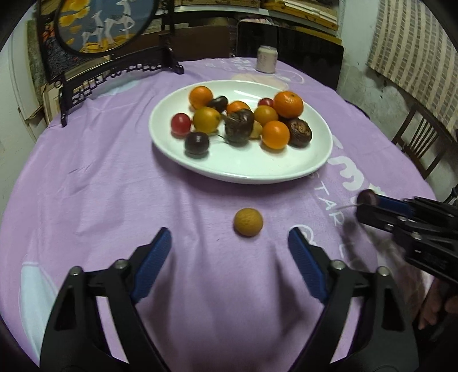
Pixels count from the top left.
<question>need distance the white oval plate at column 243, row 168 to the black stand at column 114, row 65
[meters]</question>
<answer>roughly 0.49 meters</answer>
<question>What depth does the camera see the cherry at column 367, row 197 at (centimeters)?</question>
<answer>roughly 13 centimeters</answer>
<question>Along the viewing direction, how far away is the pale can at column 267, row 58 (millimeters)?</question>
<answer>roughly 439 millimeters</answer>
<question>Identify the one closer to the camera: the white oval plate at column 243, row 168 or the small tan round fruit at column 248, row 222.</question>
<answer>the small tan round fruit</answer>
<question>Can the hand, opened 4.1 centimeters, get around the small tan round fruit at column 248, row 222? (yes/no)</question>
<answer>yes</answer>
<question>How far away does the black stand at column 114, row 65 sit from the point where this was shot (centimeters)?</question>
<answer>roughly 34 centimeters</answer>
